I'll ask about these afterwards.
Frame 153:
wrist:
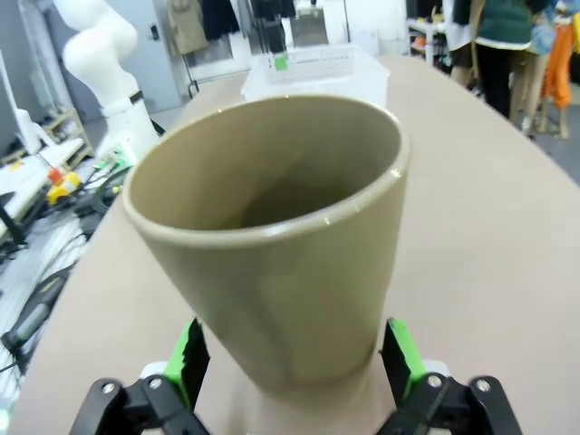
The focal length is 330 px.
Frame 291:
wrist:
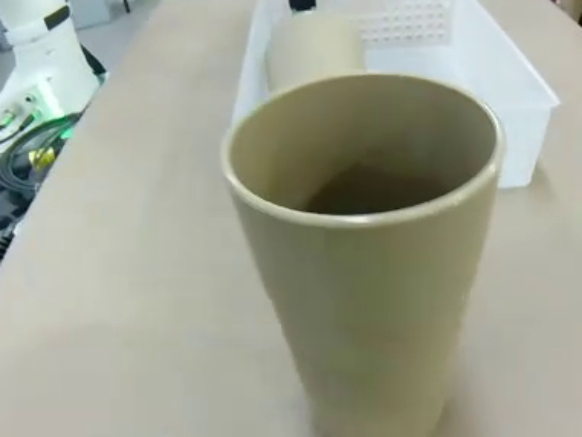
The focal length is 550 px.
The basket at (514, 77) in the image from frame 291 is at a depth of 39.4 cm.
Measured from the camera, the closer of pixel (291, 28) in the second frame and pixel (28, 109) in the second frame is pixel (291, 28) in the second frame.
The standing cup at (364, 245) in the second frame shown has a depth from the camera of 13.9 cm.
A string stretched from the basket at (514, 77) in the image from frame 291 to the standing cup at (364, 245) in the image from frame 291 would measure 31.8 cm.
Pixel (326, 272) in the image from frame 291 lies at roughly 15.0 cm from the camera.
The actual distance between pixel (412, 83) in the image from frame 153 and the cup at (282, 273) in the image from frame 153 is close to 63.4 cm.
